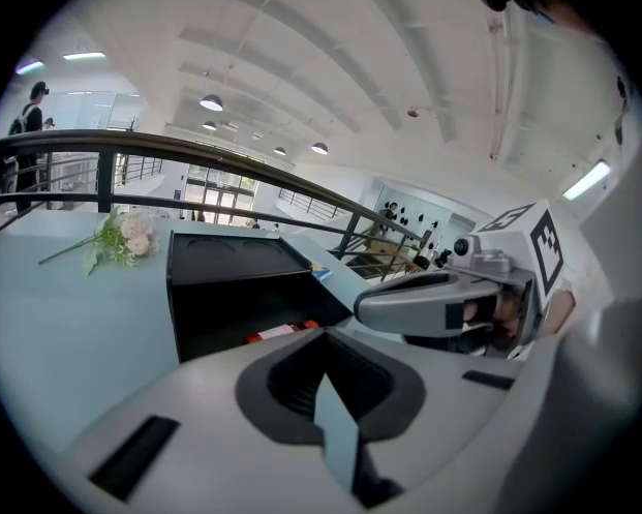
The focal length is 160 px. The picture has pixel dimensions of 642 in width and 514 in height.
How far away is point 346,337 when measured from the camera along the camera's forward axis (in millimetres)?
88

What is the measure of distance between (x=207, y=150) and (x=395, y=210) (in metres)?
6.629

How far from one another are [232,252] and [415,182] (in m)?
4.759

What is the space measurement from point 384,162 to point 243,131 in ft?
14.408

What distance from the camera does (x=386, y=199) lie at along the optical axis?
19.495 feet

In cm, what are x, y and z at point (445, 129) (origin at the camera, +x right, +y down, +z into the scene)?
(283.1, -291.2, 239.7)

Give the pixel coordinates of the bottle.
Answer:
[281, 332]

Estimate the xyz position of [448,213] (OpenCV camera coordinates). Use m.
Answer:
(4.538, -1.550, 4.573)

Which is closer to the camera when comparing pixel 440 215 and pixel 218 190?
pixel 218 190

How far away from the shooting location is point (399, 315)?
0.316 ft

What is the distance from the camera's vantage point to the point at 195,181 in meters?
3.553

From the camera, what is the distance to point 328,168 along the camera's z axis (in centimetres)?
510.3

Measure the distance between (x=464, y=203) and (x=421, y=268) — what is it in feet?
10.458

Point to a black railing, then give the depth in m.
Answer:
[199, 150], 0.383 m

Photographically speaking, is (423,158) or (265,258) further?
(423,158)

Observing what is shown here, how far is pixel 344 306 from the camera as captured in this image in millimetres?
259

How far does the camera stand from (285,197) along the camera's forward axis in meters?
5.044

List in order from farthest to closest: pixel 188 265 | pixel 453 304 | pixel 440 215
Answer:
pixel 440 215 → pixel 188 265 → pixel 453 304

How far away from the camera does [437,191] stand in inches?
130.64
